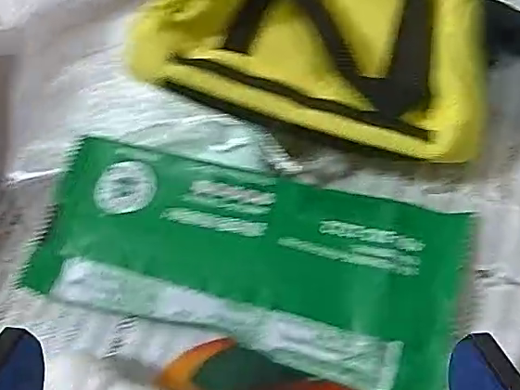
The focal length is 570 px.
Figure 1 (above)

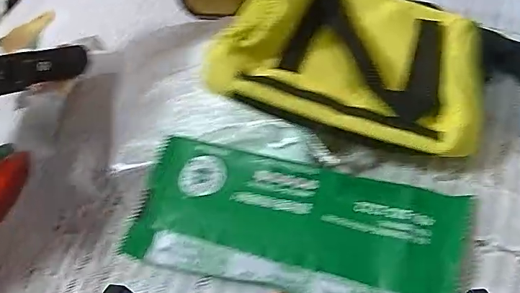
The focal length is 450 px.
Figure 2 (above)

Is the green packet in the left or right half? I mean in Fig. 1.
right
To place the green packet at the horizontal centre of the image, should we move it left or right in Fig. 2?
left
